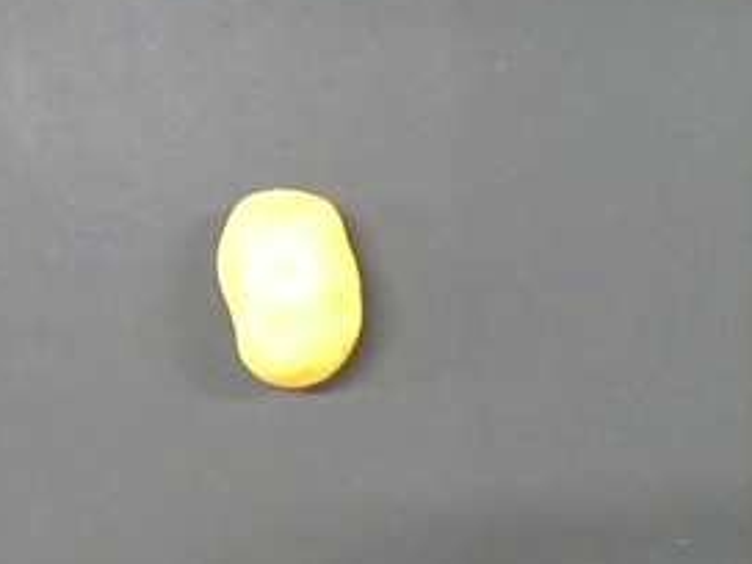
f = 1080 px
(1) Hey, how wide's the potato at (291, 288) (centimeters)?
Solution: It measures about 6.4 cm.
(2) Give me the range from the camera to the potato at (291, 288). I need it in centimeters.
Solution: The potato at (291, 288) sits about 48.3 cm away.
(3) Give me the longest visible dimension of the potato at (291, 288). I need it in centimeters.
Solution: It measures roughly 9.2 cm.
